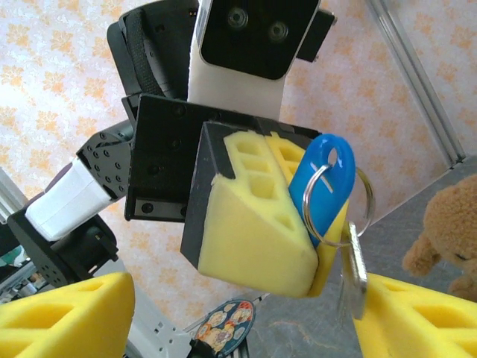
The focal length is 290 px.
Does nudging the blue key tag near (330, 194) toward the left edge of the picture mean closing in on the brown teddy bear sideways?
No
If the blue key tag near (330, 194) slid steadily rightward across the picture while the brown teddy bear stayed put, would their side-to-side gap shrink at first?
Yes
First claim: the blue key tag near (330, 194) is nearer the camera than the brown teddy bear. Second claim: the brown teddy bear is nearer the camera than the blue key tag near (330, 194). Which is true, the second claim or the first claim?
The first claim
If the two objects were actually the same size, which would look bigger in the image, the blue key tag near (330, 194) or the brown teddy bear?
The blue key tag
